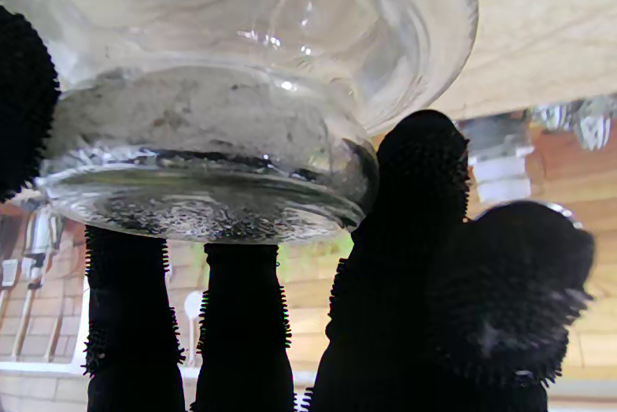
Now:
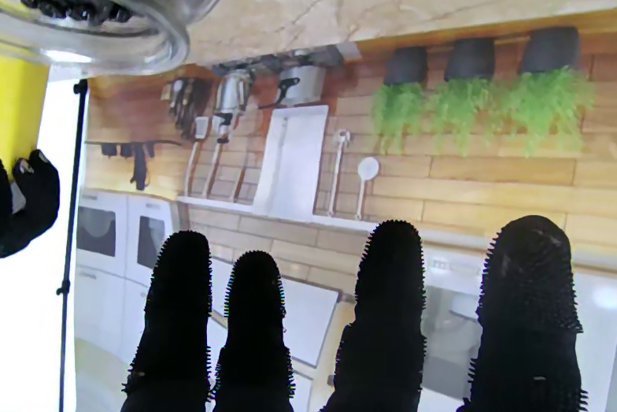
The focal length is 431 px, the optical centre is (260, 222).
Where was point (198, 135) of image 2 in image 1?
[6, 281]
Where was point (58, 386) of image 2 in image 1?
out of view
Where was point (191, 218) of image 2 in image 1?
[1, 388]
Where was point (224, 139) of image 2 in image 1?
[36, 285]
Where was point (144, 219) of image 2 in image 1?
out of view
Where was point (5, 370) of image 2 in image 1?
out of view
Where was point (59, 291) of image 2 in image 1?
out of view
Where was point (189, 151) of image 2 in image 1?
out of view
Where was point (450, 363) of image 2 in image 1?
out of view
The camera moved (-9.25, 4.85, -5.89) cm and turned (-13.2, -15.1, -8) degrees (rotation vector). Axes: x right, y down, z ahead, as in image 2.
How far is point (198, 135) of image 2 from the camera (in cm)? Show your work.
Same point in image 1: (6, 281)
Lens distortion: small
With the camera's turn undone = (6, 281) rotated by (13.2, 15.1, 8) degrees = (142, 155)
Shift in x = 142 - 198 = -56 px
Pixels from centre = 142 - 260 = -118 px
Depth = (focal length * move right - pixels from centre * move ahead) / shift = (431 * (-9.25) - (-118) * (-5.89)) / (-56) = (-3986.75 - 695.02) / (-56) = -4681.77 / (-56) = 83.6 cm
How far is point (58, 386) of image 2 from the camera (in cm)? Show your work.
Same point in image 1: out of view, so can't triangulate
Estimated depth ~ 128.4 cm
